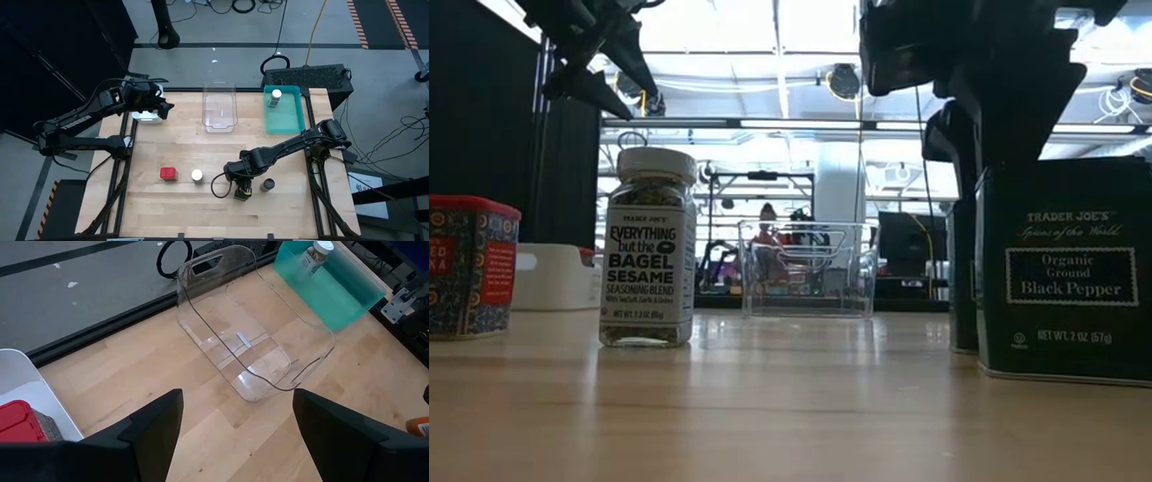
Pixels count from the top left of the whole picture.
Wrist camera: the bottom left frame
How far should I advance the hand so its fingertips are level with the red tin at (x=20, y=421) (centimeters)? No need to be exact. 9 centimeters
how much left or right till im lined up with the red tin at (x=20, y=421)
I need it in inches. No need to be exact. Left by 8 inches
